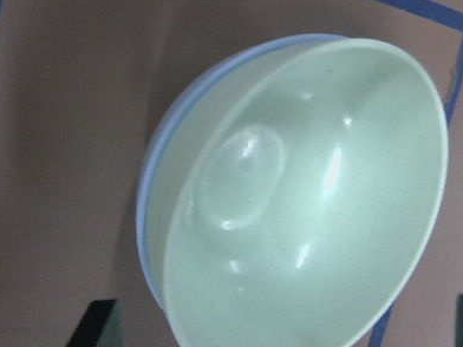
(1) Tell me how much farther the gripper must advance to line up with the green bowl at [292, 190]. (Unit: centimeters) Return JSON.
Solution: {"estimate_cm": 10.7}
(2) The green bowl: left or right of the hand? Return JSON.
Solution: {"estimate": "right"}
